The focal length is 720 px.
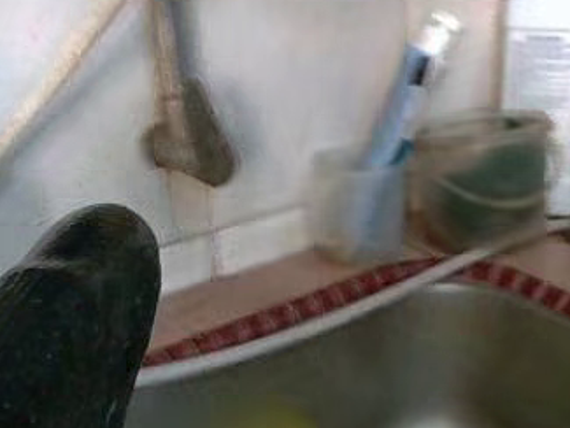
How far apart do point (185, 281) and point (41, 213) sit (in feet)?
0.387

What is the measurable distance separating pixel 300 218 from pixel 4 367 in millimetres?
485

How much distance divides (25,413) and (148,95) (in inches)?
16.01

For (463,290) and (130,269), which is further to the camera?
(463,290)

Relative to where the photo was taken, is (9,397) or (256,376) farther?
(256,376)

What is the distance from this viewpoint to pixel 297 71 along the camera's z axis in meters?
0.518

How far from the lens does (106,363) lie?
8.4cm

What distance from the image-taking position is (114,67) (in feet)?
1.440

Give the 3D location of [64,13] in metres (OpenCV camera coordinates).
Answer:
(-0.128, -0.118, 0.416)

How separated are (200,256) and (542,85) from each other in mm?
309

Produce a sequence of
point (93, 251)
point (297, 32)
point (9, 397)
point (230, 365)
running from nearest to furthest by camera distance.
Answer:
point (9, 397) < point (93, 251) < point (230, 365) < point (297, 32)

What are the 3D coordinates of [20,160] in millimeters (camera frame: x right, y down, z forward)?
(-156, -32, 427)

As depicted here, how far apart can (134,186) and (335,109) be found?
17.2 centimetres

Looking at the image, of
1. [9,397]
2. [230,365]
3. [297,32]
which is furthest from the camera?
[297,32]

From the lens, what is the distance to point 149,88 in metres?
0.455

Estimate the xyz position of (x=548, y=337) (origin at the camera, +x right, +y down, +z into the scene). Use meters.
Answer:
(0.183, 0.086, 0.480)

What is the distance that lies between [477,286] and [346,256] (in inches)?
3.94

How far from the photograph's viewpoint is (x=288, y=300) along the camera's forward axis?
495 millimetres

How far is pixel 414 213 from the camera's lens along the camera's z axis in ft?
1.775

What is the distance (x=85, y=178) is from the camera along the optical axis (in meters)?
0.450

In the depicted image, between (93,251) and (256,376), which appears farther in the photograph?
(256,376)

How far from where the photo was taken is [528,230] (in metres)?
0.544

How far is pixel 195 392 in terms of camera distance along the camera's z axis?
0.438 meters
